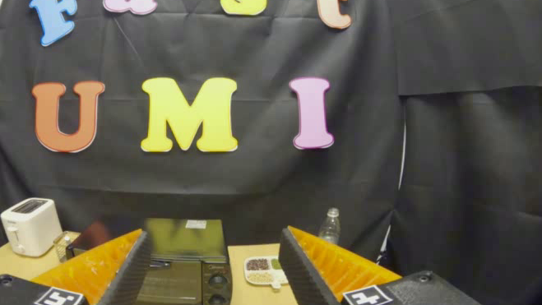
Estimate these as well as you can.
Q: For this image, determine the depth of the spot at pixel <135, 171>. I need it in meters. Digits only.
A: 0.862
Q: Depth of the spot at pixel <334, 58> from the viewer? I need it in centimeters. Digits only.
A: 104.3
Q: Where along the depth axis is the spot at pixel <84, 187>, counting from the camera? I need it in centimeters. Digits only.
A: 79.2
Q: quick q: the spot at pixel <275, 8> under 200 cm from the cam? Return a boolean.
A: true
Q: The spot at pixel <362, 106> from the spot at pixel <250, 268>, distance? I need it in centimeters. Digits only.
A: 84.0
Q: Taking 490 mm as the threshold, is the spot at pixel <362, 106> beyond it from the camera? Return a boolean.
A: true
